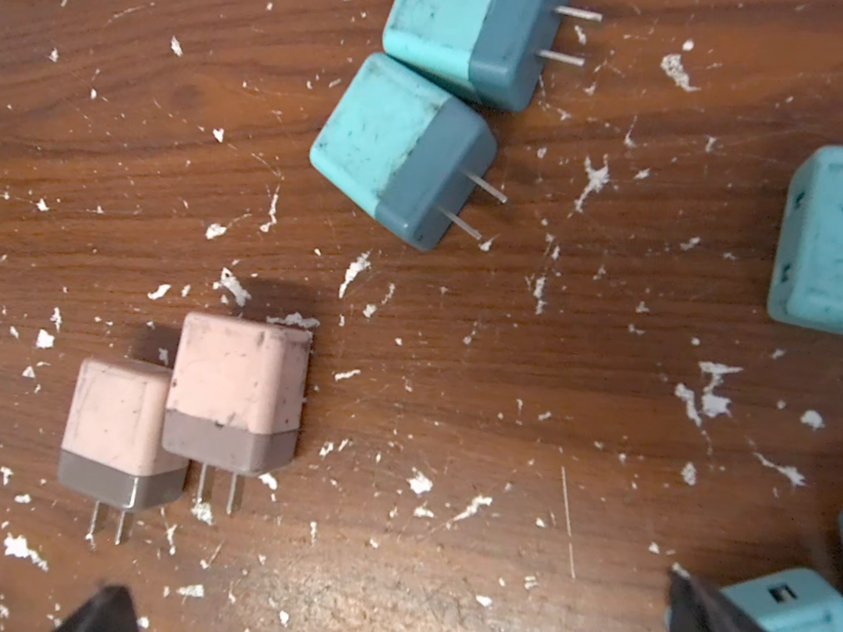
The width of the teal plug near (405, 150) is 5.0 centimetres.
